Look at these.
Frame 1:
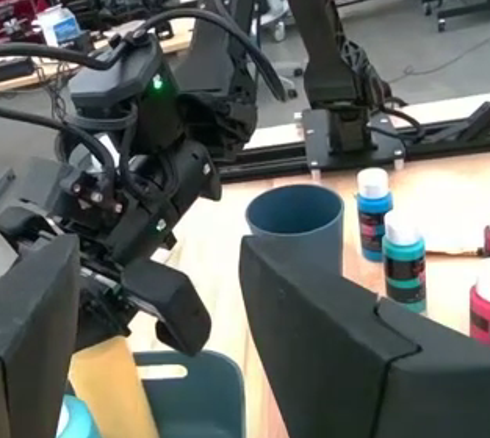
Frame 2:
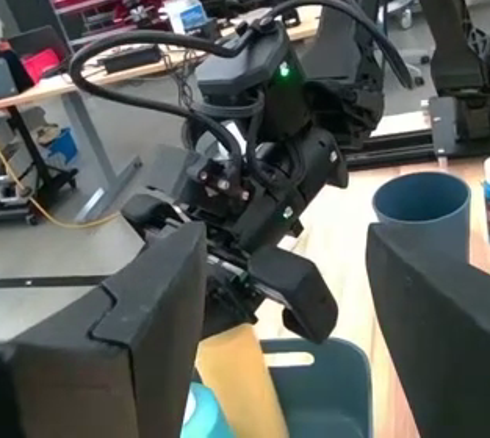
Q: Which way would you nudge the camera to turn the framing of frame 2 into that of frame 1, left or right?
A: right
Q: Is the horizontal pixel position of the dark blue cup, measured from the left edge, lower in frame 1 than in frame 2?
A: yes
